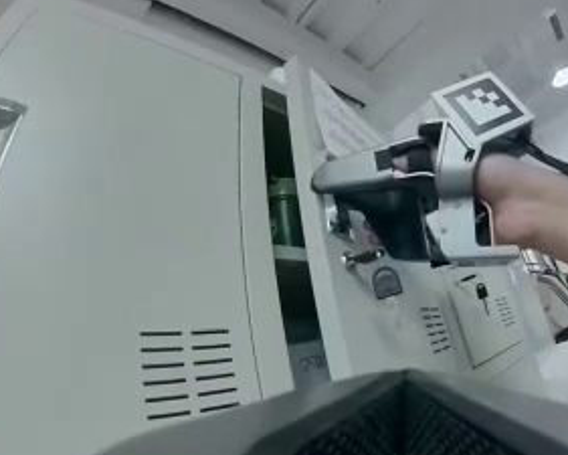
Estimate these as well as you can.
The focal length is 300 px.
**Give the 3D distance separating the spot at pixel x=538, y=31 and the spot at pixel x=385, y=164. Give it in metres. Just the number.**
5.27

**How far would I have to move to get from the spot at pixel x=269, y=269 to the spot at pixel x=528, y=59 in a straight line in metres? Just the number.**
5.63

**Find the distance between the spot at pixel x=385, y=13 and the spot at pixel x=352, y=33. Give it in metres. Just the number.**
0.19

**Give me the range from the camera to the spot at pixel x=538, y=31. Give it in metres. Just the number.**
2.95

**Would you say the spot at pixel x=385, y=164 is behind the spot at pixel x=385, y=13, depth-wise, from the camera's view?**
no

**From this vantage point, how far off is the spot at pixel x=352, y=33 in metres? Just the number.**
1.38

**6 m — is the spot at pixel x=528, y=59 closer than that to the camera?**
yes

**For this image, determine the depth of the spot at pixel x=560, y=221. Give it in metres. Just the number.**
0.16

